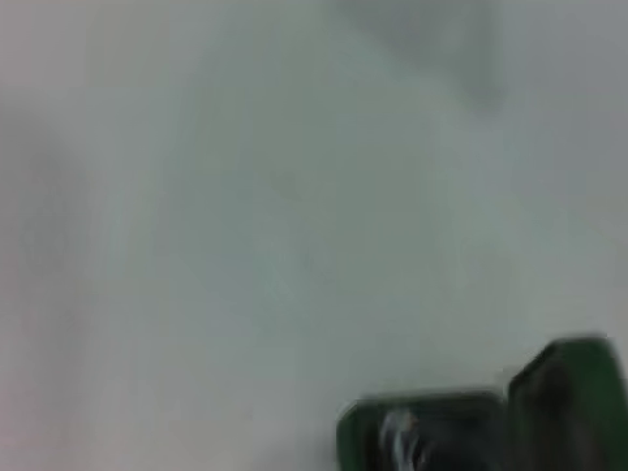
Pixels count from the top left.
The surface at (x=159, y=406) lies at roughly 26 centimeters from the camera.
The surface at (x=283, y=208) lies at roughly 31 centimeters from the camera.
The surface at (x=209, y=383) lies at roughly 27 centimeters from the camera.
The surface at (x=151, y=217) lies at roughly 29 centimeters from the camera.
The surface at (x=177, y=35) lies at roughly 32 centimeters from the camera.
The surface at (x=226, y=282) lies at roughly 29 centimeters from the camera.
